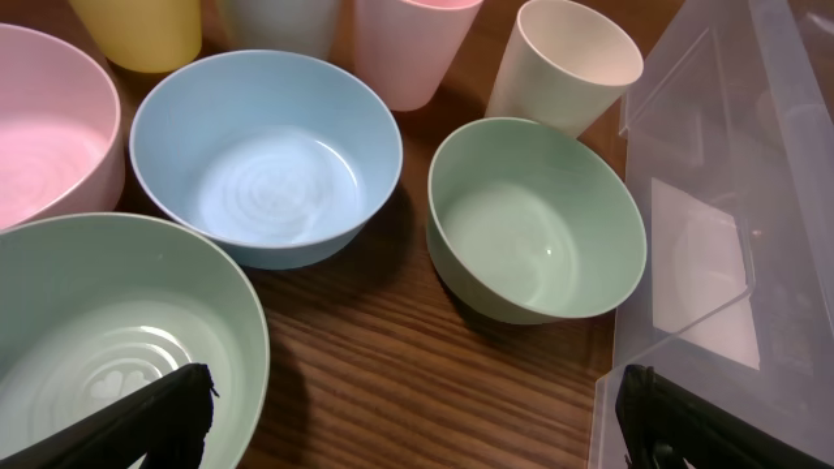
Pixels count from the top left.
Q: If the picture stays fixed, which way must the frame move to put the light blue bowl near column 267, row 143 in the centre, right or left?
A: left
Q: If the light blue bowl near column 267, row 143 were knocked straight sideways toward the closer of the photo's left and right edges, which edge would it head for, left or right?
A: left
